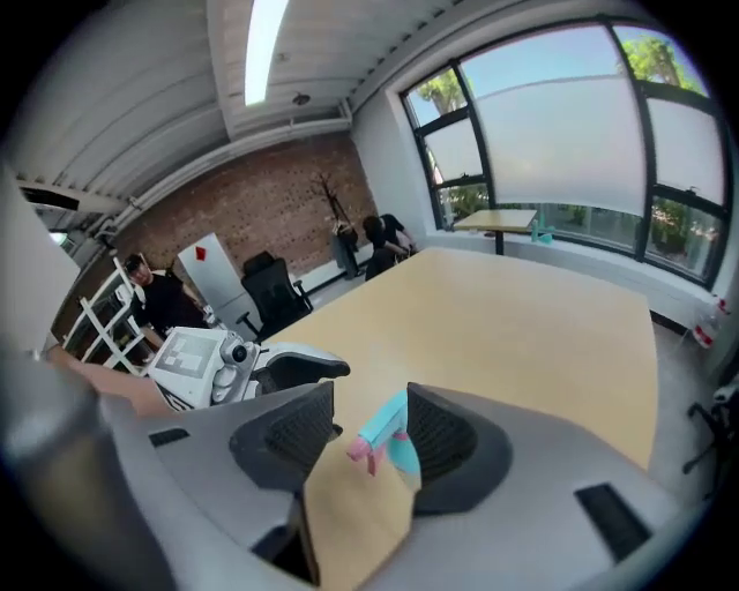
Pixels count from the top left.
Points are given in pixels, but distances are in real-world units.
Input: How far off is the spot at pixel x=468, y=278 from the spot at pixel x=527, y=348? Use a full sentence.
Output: distance from the spot at pixel x=527, y=348 to the spot at pixel x=468, y=278 is roughly 34.5 cm
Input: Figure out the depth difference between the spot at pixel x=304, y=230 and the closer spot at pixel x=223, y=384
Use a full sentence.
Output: The spot at pixel x=304, y=230 sits deeper in the scene than the spot at pixel x=223, y=384, by 250.2 cm.
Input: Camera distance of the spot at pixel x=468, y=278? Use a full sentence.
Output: The distance between the lens and the spot at pixel x=468, y=278 is 59.0 cm.
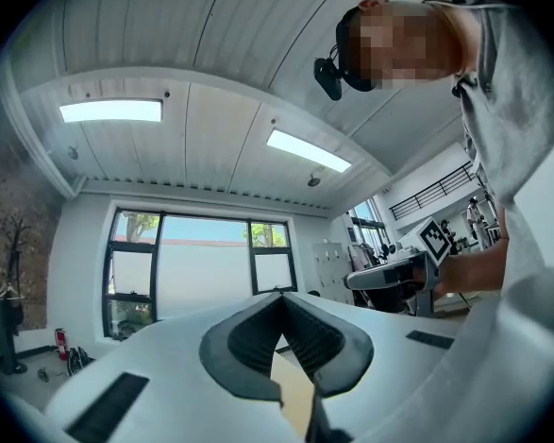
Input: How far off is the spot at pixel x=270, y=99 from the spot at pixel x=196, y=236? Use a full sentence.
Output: distance from the spot at pixel x=196, y=236 to the spot at pixel x=270, y=99 is roughly 245.7 cm
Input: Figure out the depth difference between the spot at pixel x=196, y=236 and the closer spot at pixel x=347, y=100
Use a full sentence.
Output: The spot at pixel x=196, y=236 sits deeper in the scene than the spot at pixel x=347, y=100, by 126.3 cm.
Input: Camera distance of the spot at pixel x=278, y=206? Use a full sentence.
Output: The distance between the lens and the spot at pixel x=278, y=206 is 306.1 cm.
